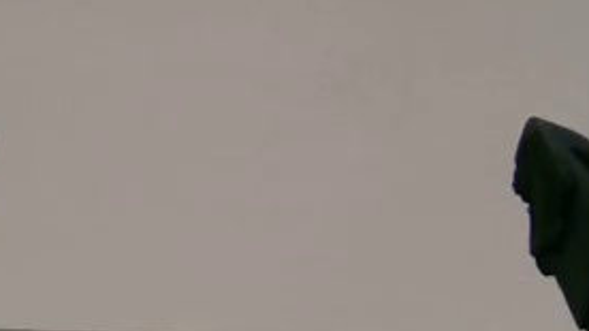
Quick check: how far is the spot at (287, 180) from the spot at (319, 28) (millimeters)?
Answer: The real-world distance between the spot at (287, 180) and the spot at (319, 28) is approximately 169mm.
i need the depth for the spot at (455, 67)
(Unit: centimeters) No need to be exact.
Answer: The z-distance from the camera to the spot at (455, 67) is 52cm.
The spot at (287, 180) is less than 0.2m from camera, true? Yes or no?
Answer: No.
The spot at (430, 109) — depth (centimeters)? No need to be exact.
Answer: The z-distance from the camera to the spot at (430, 109) is 48cm.
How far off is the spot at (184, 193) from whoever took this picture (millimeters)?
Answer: The camera sees the spot at (184, 193) at a depth of 406mm.
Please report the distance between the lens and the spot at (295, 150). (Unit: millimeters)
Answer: Seen from the camera, the spot at (295, 150) lies at a depth of 439mm.
